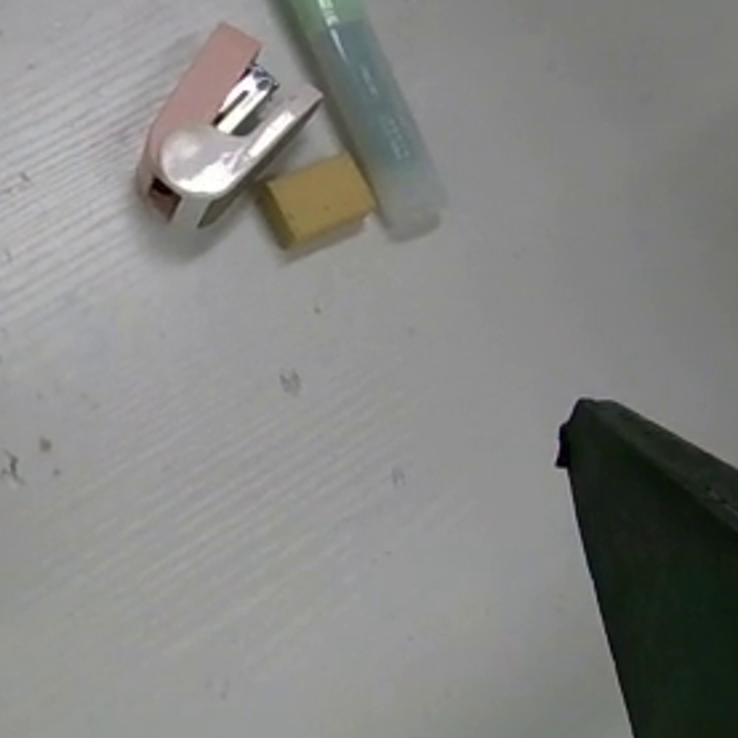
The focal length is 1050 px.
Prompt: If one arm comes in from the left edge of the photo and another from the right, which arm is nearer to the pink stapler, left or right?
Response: left

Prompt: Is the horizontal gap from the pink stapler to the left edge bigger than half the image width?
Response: no

